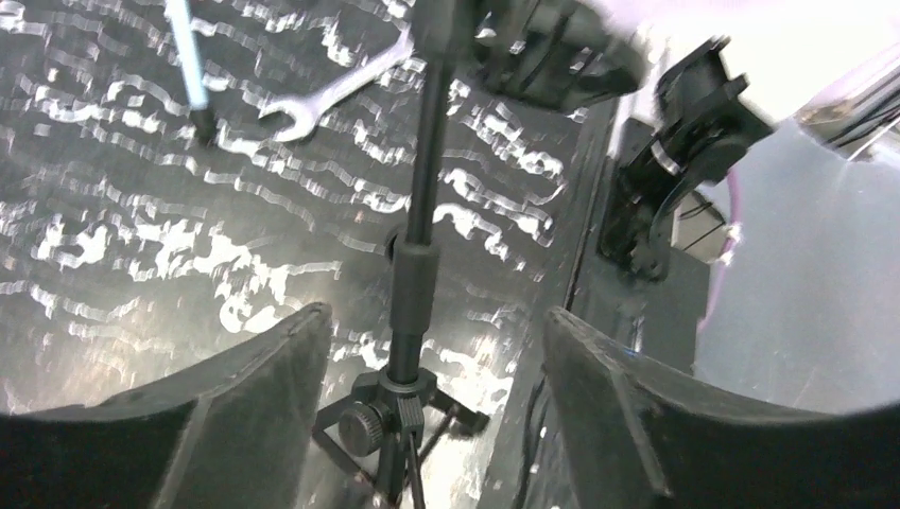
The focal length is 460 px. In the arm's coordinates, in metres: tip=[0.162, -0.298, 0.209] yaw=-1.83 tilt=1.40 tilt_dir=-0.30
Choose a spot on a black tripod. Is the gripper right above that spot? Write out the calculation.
Black tripod: at (376, 416)
Going straight down, the gripper lands at: (393, 383)
Offset right in the picture ≈ -0.007 m
Offset up in the picture ≈ -0.015 m
Picture right, in the arm's axes = (cos(yaw), sin(yaw)) = (cos(-1.83), sin(-1.83)) = (-0.256, -0.967)
Picture up, in the arm's axes = (-sin(yaw), cos(yaw)) = (0.967, -0.256)
Move = offset right × picture right + offset up × picture up = -0.007 × (-0.256, -0.967) + (-0.015) × (0.967, -0.256) = (-0.013, 0.011) m
New position = tip + move = (0.162, -0.298) + (-0.013, 0.011) = (0.149, -0.287) m
Length of the move = √((-0.013)² + 0.011²) = 0.017 m
Lined up (within 0.02 m)? 0.017 < 0.02, so yes
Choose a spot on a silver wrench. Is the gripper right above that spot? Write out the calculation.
Silver wrench: at (305, 108)
Going straight down, the gripper lands at: (393, 383)
Offset right in the picture ≈ -0.081 m
Offset up in the picture ≈ 0.266 m
Picture right, in the arm's axes = (cos(yaw), sin(yaw)) = (cos(-1.83), sin(-1.83)) = (-0.256, -0.967)
Picture up, in the arm's axes = (-sin(yaw), cos(yaw)) = (0.967, -0.256)
Move = offset right × picture right + offset up × picture up = -0.081 × (-0.256, -0.967) + 0.266 × (0.967, -0.256) = (0.278, 0.010) m
New position = tip + move = (0.162, -0.298) + (0.278, 0.010) = (0.440, -0.288) m
Length of the move = √(0.278² + 0.010²) = 0.278 m
Lined up (within 0.02 m)? 0.278 ≥ 0.02, so no
